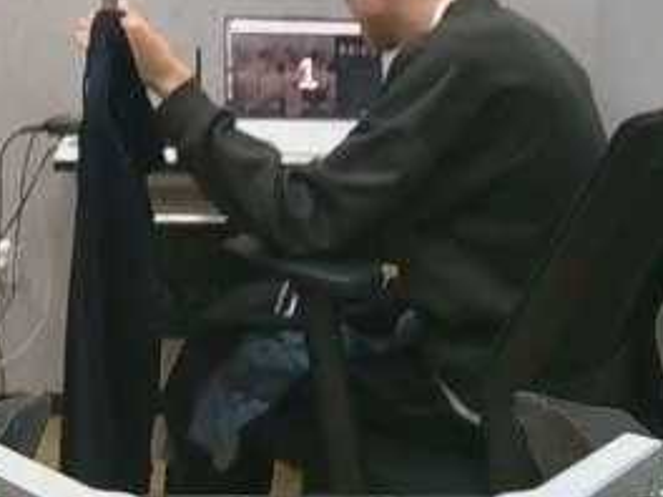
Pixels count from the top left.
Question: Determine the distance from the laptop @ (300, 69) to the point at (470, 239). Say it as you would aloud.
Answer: Ninety-four centimetres.

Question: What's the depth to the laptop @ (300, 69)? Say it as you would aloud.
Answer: Two hundred nine centimetres.

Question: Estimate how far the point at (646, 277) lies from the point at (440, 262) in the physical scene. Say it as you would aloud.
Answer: Twenty-nine centimetres.

